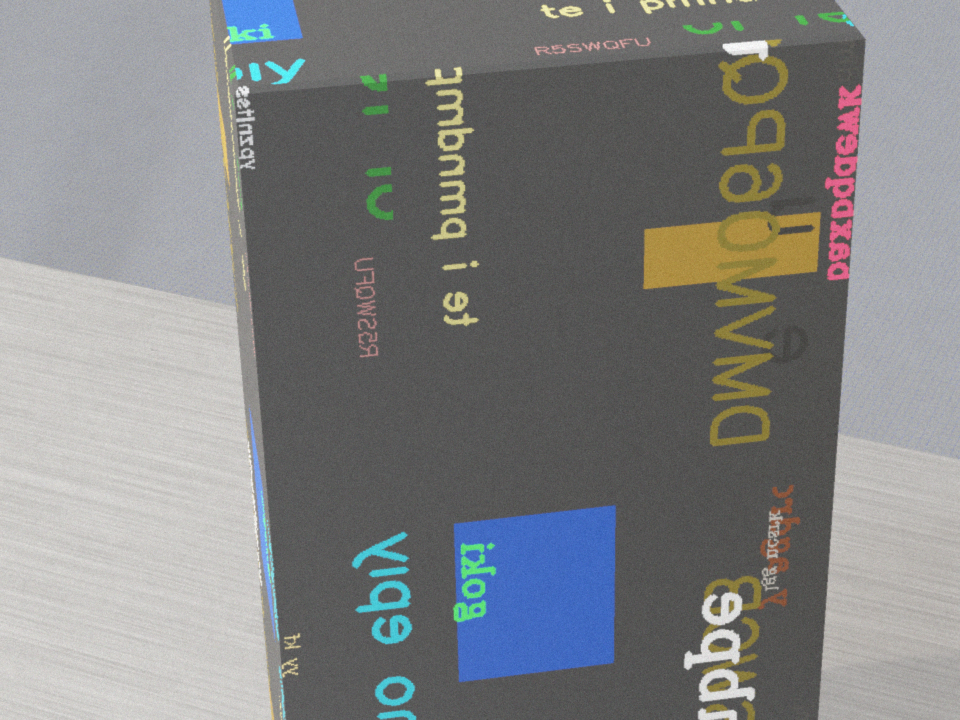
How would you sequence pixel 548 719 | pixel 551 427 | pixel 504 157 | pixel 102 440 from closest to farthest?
pixel 504 157 → pixel 551 427 → pixel 548 719 → pixel 102 440

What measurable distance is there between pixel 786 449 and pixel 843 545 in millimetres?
154

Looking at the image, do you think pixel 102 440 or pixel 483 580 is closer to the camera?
pixel 483 580

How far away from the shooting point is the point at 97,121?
2.79m

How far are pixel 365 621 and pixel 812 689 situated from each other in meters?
0.08

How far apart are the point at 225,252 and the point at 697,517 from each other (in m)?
2.15

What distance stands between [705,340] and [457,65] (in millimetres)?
61

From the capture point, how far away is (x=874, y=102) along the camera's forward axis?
278.5 cm

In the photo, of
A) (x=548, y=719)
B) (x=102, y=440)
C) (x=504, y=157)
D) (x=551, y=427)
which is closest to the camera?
(x=504, y=157)

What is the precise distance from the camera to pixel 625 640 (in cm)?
38.2

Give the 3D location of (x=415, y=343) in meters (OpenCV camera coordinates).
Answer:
(-0.010, -0.002, 0.346)

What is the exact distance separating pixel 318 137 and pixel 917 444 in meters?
1.86

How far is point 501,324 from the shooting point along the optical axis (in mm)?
347

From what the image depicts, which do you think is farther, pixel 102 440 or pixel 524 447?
pixel 102 440

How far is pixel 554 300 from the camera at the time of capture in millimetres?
347

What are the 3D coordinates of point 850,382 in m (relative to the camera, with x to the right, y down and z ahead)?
(0.359, 0.022, 2.234)

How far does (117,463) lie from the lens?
551 millimetres

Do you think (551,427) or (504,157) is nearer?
(504,157)

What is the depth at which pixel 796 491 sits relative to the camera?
372 millimetres

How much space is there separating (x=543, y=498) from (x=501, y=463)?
10 millimetres

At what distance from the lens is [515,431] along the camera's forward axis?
35.7cm

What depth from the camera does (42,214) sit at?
8.453 feet

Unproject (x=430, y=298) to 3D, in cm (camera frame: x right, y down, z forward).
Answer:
(-0.7, -0.9, 34.3)
